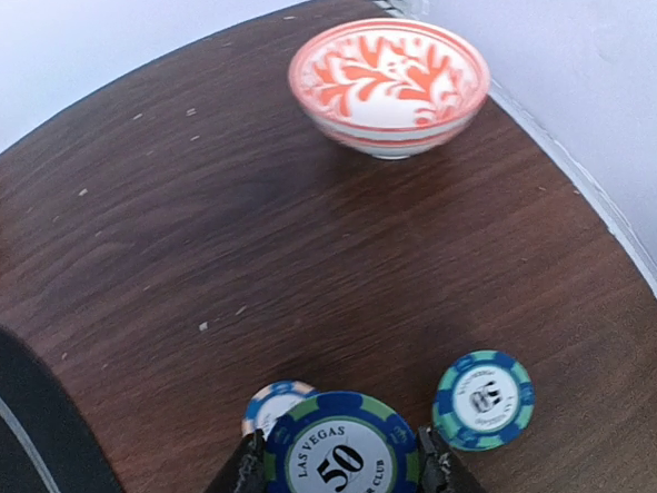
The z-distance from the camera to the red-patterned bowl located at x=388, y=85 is 9.7 inches.
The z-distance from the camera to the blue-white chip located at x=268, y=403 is 6.2 inches.
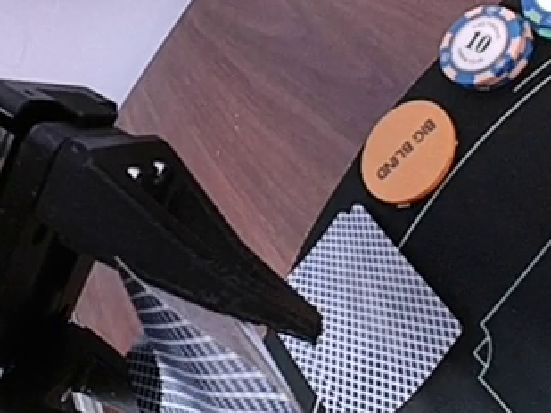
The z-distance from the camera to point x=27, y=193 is 5.3 inches.
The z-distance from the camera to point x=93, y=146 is 5.4 inches.
